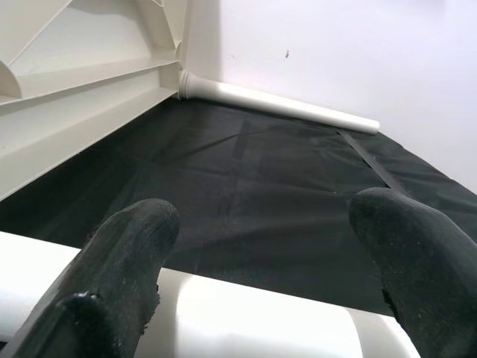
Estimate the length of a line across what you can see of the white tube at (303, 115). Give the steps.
Actual span ≈ 35.6 cm
Edges: (180, 83), (373, 134)
Span in the image = √((373 − 180)² + (134 − 83)²) = 200 px
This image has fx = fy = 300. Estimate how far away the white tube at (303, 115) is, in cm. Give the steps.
Depth = focal length × actual span / span in the image = 300 × 35.6 / 200 = 53.4 cm
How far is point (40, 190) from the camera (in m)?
0.198
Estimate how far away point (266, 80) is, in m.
0.564
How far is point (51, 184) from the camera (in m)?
0.207
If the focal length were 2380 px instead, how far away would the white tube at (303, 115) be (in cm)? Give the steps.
Depth = focal length × actual span / span in the image = 2380 × 35.6 / 200 = 423.6 cm
